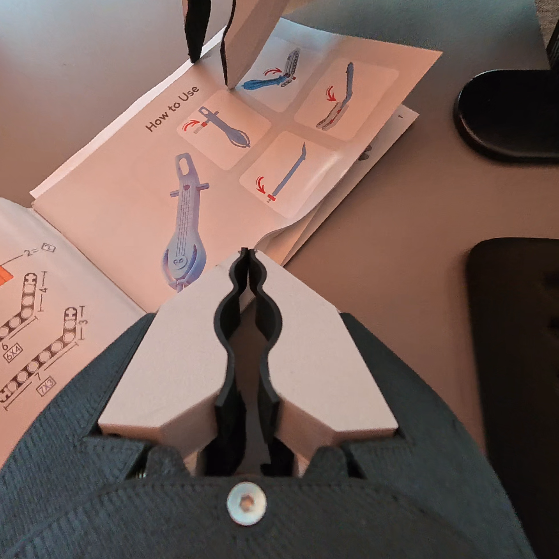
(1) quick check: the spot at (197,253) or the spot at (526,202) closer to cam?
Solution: the spot at (197,253)
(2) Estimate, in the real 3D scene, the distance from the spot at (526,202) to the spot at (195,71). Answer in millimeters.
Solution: roughly 209 mm
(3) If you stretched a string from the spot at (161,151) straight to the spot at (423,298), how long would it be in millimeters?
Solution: roughly 167 mm
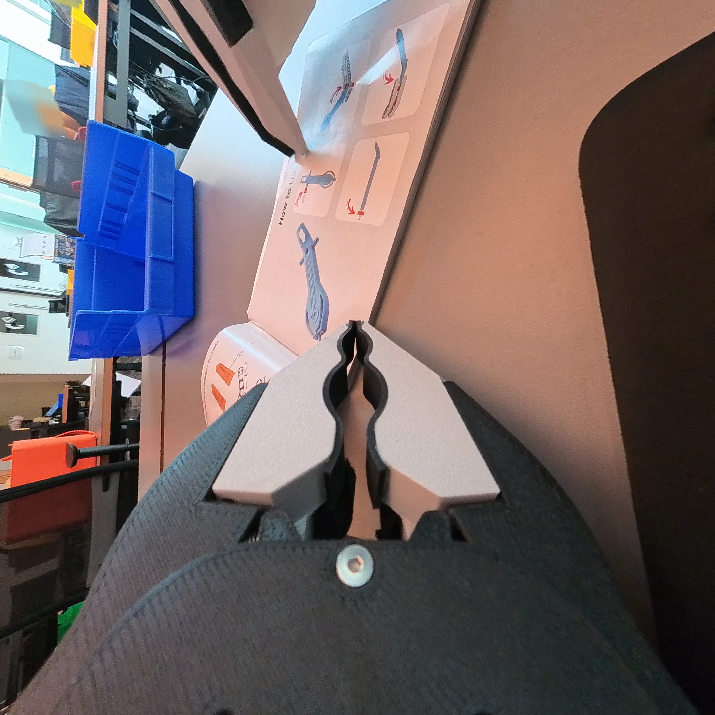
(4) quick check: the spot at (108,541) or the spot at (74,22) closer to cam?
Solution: the spot at (108,541)
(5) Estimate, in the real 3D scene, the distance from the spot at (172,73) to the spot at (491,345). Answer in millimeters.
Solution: roughly 3753 mm
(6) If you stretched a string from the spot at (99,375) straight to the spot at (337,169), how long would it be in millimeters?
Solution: roughly 1812 mm
